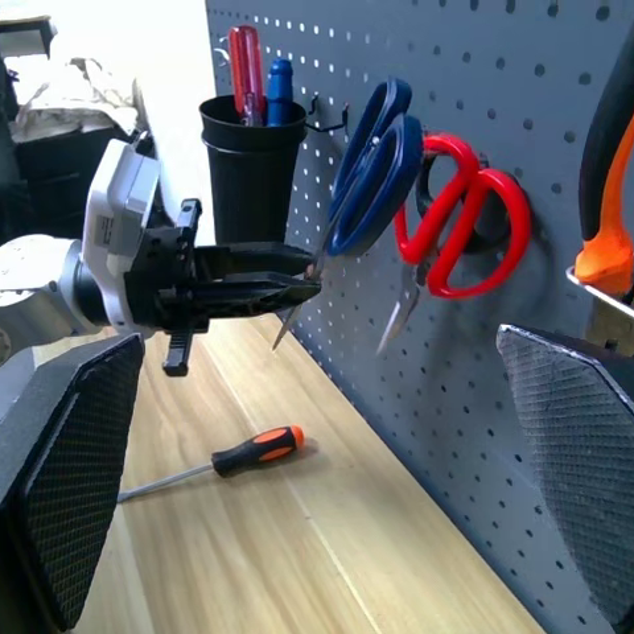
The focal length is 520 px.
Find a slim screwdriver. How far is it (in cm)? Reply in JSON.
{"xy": [271, 445], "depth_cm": 45.8}
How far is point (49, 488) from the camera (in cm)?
6.4
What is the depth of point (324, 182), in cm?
46.9
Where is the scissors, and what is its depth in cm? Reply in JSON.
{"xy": [429, 264], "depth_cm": 31.0}
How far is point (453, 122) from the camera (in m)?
0.298
